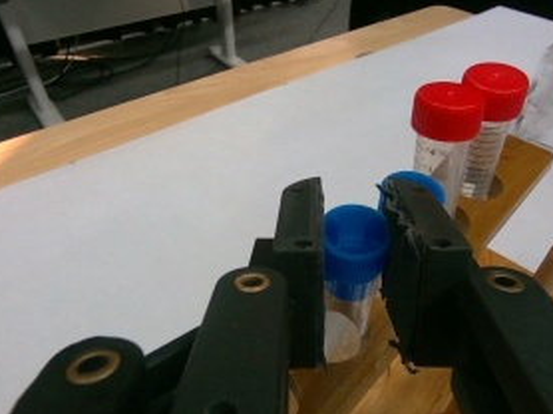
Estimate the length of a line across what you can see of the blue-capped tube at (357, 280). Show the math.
Physical size ≈ 3.6 cm
Endpoints: (357, 206), (357, 355)
Apparent size = 355 - 206 = 149 px
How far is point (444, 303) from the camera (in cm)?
7.6
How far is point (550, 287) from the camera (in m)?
0.171
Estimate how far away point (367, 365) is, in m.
0.108
